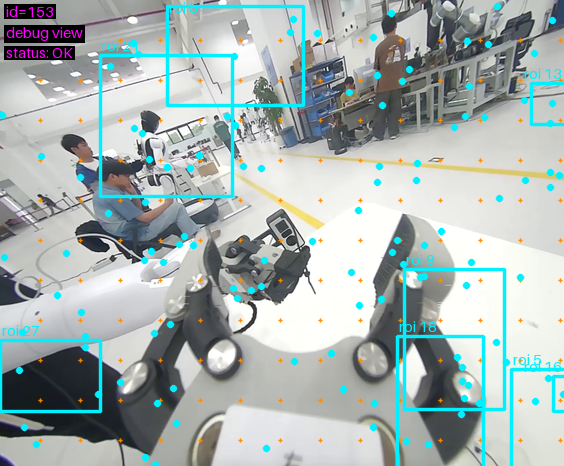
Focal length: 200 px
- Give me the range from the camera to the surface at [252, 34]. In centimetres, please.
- 426 centimetres
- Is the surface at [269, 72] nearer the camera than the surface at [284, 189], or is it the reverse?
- the surface at [284, 189]
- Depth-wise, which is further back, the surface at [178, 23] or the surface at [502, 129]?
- the surface at [178, 23]
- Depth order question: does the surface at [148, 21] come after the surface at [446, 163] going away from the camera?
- yes
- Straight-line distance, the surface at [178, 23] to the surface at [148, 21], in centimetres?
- 65 centimetres
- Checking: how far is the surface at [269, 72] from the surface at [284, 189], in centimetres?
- 362 centimetres
